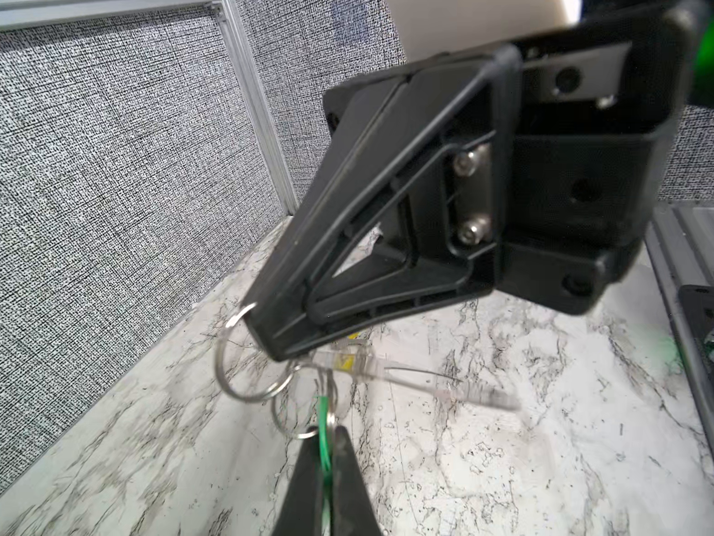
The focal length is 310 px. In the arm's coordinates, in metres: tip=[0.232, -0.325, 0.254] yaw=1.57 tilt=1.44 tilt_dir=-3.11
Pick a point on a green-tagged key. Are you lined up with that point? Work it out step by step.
Green-tagged key: pixel (323, 415)
Where the gripper would land if lowered vertically: (321, 446)
Gap right in the picture ~ 0.003 m
Gap up in the picture ~ 0.004 m
Picture right, in the arm's axes = (cos(yaw), sin(yaw)) = (cos(1.57), sin(1.57)) = (0.001, 1.000)
Picture up, in the arm's axes = (-sin(yaw), cos(yaw)) = (-1.000, 0.001)
Move = gap right * picture right + gap up * picture up = 0.003 * (0.001, 1.000) + 0.004 * (-1.000, 0.001) = (-0.004, 0.003) m
Target = tip + move = (0.232, -0.325) + (-0.004, 0.003) = (0.228, -0.322) m
Length of the move = sqrt((-0.004)**2 + 0.003**2) = 0.005 m
Lined up (within 0.02 m)? 0.005 < 0.02, so yes
